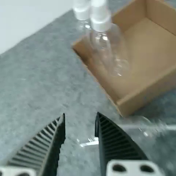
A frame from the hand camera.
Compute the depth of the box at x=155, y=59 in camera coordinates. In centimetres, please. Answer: 28.9 cm
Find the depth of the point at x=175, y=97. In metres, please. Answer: 0.248 m
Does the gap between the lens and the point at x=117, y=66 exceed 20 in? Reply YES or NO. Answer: NO
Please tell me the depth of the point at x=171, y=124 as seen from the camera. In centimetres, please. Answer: 23.2 cm
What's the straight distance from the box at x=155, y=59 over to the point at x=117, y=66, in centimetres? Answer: 6.4 cm
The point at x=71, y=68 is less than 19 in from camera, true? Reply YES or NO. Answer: YES
